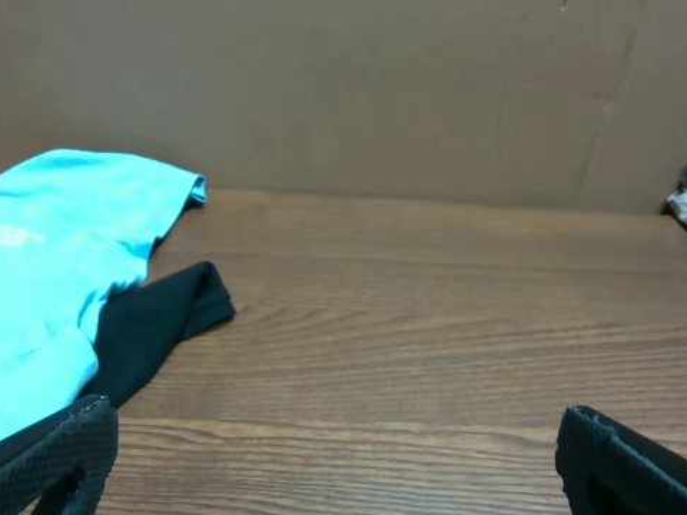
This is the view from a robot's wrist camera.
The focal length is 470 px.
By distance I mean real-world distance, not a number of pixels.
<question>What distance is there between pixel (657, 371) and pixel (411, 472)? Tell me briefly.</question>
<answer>That's roughly 23 centimetres.</answer>
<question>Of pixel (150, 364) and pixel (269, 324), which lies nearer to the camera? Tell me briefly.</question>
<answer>Pixel (150, 364) is in front.</answer>
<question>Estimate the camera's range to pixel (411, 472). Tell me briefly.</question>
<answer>I'd say 27 centimetres.</answer>
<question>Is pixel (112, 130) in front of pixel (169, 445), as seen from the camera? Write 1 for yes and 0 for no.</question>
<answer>0</answer>
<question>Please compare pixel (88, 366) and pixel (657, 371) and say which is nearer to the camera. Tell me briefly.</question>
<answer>Pixel (88, 366) is closer.</answer>
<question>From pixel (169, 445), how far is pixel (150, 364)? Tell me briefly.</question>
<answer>It comes to 7 centimetres.</answer>
